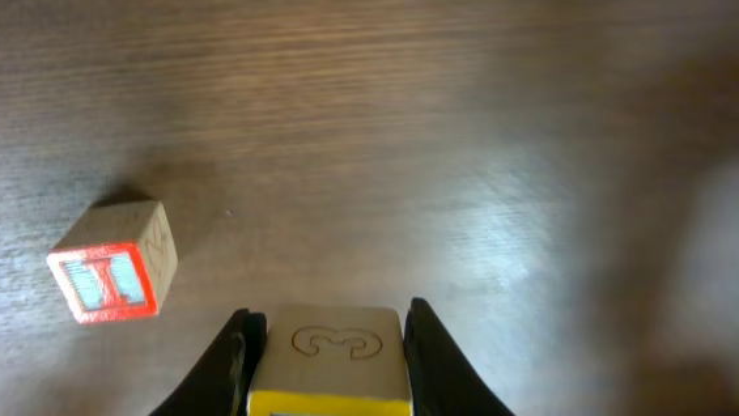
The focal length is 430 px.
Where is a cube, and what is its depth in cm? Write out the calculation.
Location: (113, 260)
Opposite edges: (53, 271), (176, 254)
Span in the image = √((176 - 53)² + (271 - 254)²) = 124 px
Real span ≈ 4.3 cm
Depth = focal length × real span / span in the image = 430 × 4.3 / 124 = 14.9 cm
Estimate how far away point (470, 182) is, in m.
0.172
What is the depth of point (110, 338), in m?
0.194
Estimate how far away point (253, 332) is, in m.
0.085
